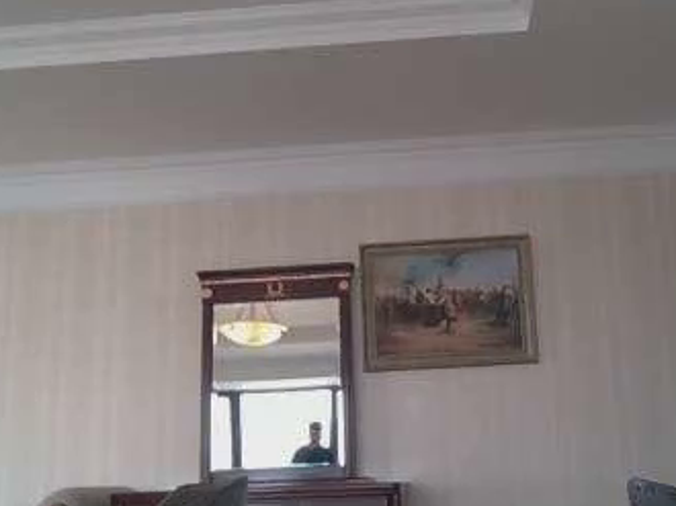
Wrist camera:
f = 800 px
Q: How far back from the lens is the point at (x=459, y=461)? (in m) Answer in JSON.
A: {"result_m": 3.530}
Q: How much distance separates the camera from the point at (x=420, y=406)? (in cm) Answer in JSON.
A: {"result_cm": 362.3}
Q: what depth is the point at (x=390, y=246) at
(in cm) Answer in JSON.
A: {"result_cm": 384.2}
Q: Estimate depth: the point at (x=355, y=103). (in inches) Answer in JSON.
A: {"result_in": 139.3}
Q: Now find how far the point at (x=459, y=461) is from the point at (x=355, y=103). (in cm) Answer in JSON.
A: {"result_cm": 165.2}
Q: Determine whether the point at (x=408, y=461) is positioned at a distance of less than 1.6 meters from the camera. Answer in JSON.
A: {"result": false}
